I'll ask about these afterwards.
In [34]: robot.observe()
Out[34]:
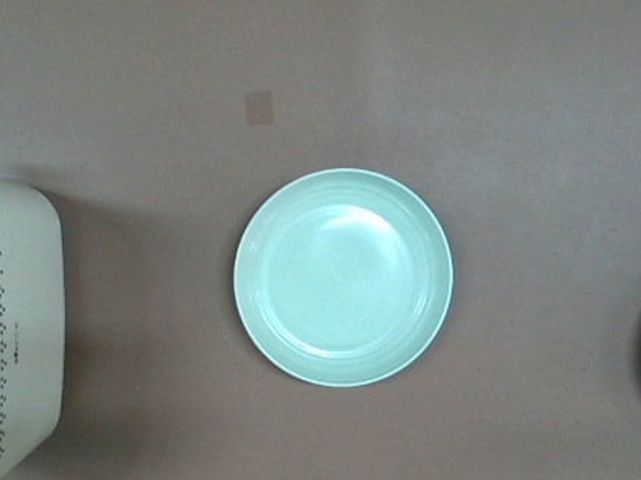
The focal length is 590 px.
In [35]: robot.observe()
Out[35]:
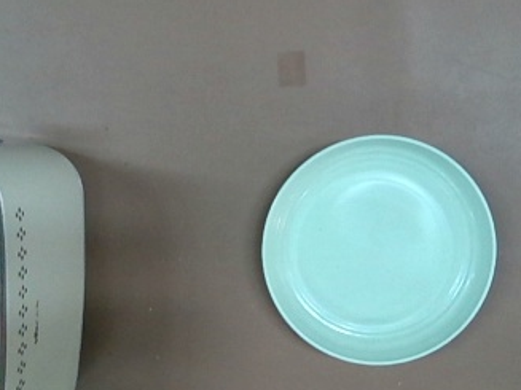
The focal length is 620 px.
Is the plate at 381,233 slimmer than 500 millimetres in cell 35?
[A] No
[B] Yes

B

